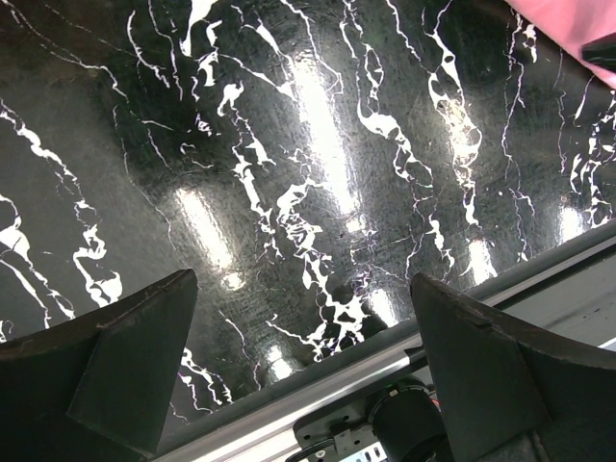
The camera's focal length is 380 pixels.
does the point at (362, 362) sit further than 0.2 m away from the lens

Yep

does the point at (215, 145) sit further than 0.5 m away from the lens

Nope

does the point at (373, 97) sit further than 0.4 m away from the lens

Nope

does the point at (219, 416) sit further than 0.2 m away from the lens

Yep

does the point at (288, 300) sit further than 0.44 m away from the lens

Nope

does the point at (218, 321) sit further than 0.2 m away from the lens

Yep

